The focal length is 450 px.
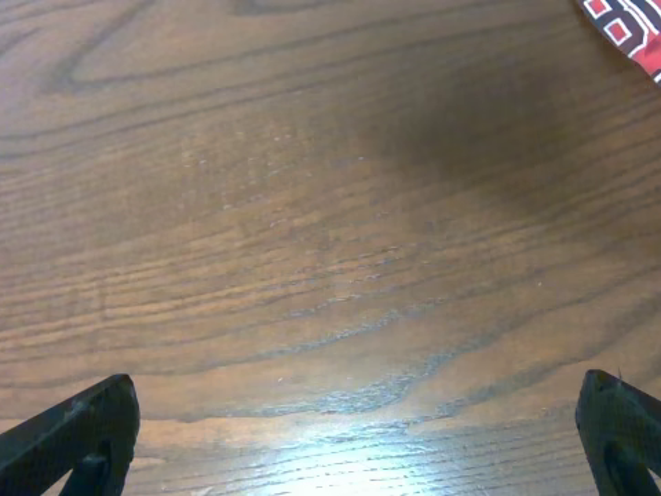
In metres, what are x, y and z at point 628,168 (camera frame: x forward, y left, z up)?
(0.203, -0.142, 0.038)

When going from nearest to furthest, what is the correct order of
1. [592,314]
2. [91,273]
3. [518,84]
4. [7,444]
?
[7,444] < [592,314] < [518,84] < [91,273]

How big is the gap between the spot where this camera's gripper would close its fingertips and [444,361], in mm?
134

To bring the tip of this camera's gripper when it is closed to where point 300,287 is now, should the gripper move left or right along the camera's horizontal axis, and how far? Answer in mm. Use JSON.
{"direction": "left", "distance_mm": 20}

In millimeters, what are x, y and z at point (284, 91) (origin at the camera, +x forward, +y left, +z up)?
(257, 26, 90)

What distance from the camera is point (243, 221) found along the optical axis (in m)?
0.255

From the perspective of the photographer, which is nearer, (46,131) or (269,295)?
(269,295)

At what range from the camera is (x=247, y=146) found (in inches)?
10.23

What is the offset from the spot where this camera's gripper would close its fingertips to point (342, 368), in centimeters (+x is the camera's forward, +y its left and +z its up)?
(13.6, -0.1, -2.8)

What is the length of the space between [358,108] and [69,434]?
0.208 metres

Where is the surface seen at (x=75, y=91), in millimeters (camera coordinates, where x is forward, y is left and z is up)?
(298, 166, 102)

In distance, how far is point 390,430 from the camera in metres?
0.220

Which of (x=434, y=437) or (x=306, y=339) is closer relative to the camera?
(x=434, y=437)

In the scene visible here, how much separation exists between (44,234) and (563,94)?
0.315m

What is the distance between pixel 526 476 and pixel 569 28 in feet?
0.721

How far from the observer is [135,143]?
0.921 feet

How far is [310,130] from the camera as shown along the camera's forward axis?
0.250 meters

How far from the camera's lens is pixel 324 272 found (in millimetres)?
239

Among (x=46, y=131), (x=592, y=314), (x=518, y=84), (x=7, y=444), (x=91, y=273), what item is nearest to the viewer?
(x=7, y=444)

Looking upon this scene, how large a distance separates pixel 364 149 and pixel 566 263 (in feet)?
0.384

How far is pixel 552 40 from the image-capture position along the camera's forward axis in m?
0.220

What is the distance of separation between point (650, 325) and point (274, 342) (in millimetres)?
182

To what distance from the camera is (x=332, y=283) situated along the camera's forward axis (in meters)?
0.237

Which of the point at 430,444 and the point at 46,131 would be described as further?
the point at 46,131

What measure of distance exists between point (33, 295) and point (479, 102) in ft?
0.952

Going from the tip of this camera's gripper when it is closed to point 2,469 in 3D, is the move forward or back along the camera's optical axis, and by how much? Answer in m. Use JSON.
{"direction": "back", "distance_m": 0.032}

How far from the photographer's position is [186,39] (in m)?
0.279
